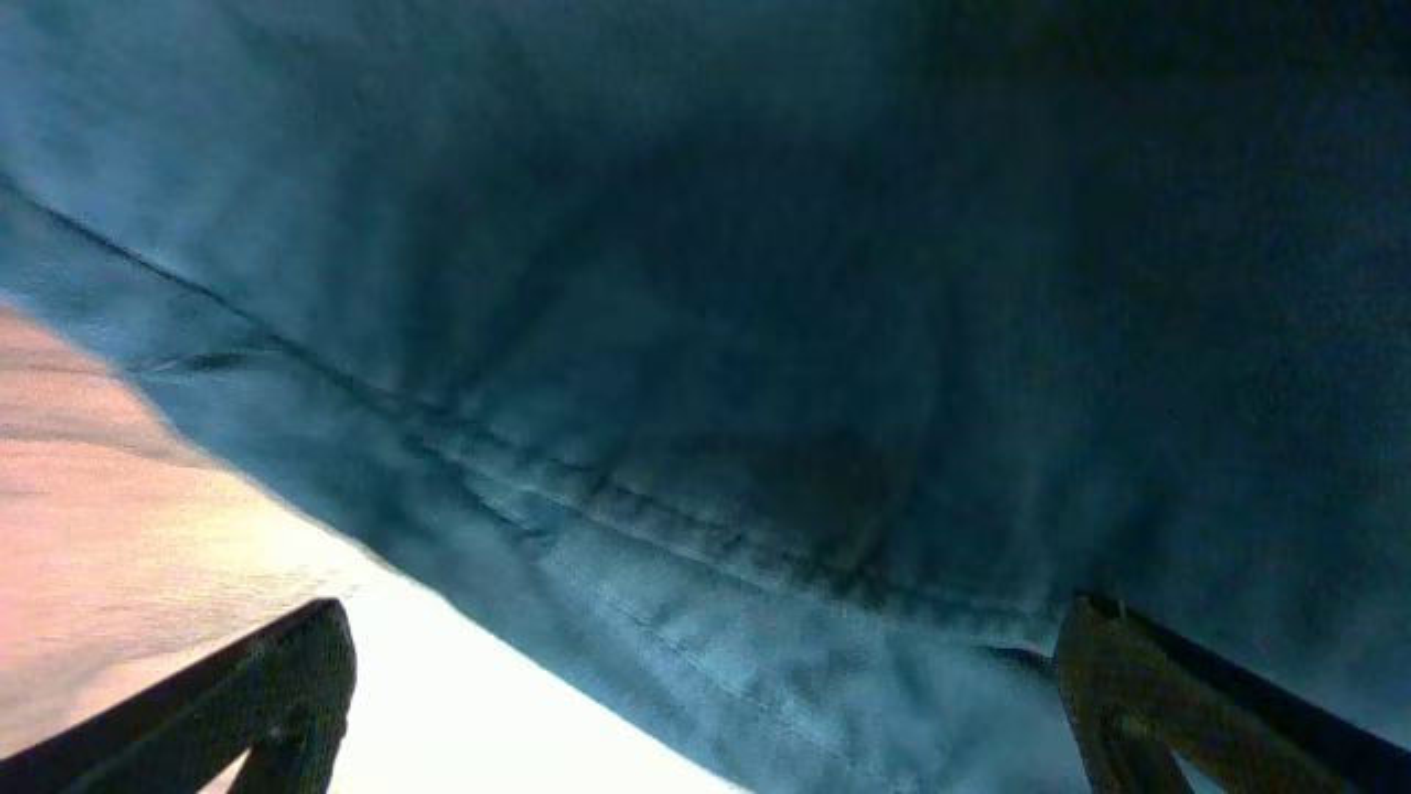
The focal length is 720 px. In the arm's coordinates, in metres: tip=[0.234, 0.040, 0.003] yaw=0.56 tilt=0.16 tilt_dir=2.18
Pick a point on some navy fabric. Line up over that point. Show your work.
Navy fabric: pixel (790, 329)
Going straight down, the gripper lands at: (699, 583)
Gap right in the picture ≈ 0.013 m
Gap up in the picture ≈ 0.040 m
Picture right, in the arm's axes = (cos(yaw), sin(yaw)) = (cos(0.56), sin(0.56)) = (0.847, 0.531)
Picture up, in the arm's axes = (-sin(yaw), cos(yaw)) = (-0.531, 0.847)
Move = gap right · picture right + gap up · picture up = 0.013 · (0.847, 0.531) + 0.040 · (-0.531, 0.847) = (-0.010, 0.041) m
New position = tip + move = (0.234, 0.040) + (-0.010, 0.041) = (0.224, 0.081) m
Distance to move = √((-0.010)² + 0.041²) = 0.042 m
Lined up before the move (within 0.02 m)? 0.042 ≥ 0.02, so no
